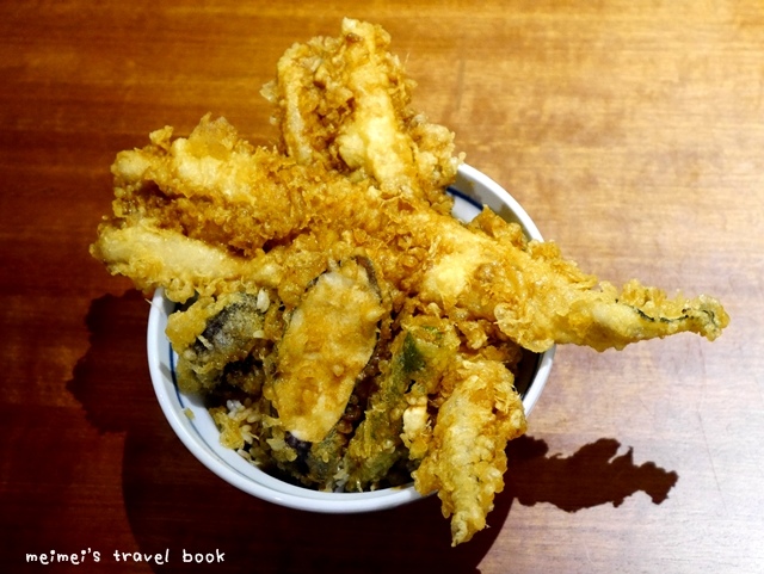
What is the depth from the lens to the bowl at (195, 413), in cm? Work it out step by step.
Opposite edges: (156, 398), (543, 238)
True span across the line of sight ≈ 16.4 cm
Span in pixels = √((543 - 156)² + (398 - 238)²) = 419 px
Focal length ≈ 1850 px
Depth = focal length · true span / span in pixels = 1850 · 16.4 / 419 = 72.4 cm
